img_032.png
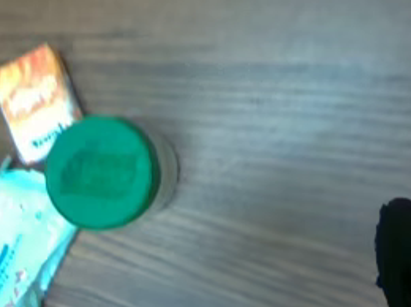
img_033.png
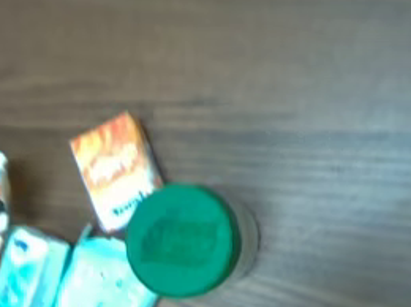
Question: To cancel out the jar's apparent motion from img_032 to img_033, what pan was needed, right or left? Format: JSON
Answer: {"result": "right"}

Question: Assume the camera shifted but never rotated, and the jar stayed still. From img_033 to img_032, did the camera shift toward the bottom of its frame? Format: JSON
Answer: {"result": "yes"}

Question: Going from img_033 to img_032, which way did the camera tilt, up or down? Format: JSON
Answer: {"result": "down"}

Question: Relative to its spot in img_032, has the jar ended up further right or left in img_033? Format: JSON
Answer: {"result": "right"}

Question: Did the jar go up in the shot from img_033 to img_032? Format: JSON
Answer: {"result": "yes"}

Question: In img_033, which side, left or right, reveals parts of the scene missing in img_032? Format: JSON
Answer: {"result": "left"}

